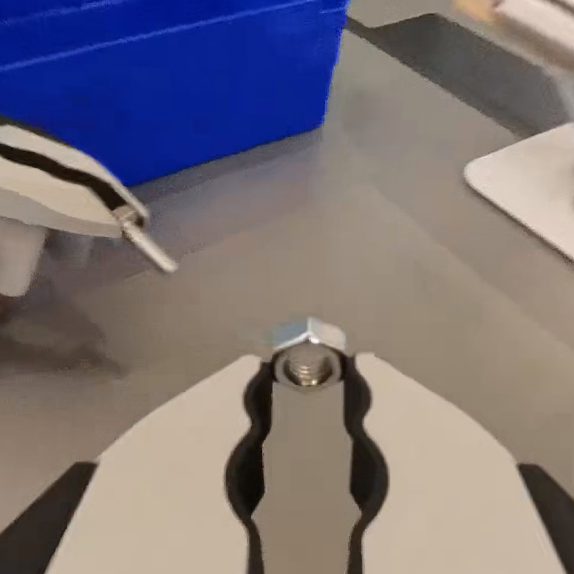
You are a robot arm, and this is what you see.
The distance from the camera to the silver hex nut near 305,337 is 5 inches.
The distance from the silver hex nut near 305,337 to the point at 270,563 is 7 inches.
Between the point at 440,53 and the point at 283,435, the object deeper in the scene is the point at 440,53.
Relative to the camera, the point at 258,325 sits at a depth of 15 inches.
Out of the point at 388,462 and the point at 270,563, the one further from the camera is the point at 270,563.
